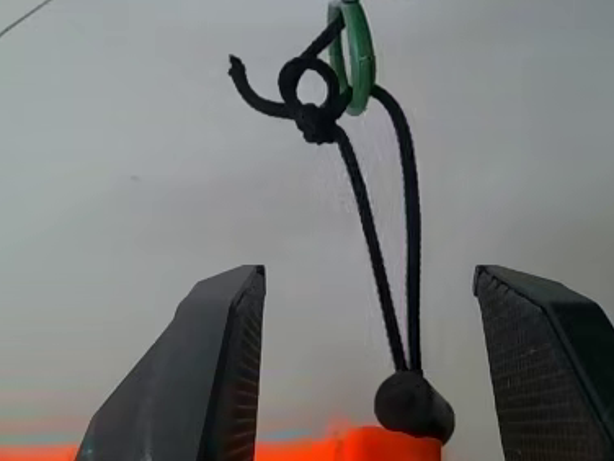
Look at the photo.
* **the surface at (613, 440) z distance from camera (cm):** 6.1
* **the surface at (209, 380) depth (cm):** 6.8
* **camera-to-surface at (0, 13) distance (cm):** 32.1
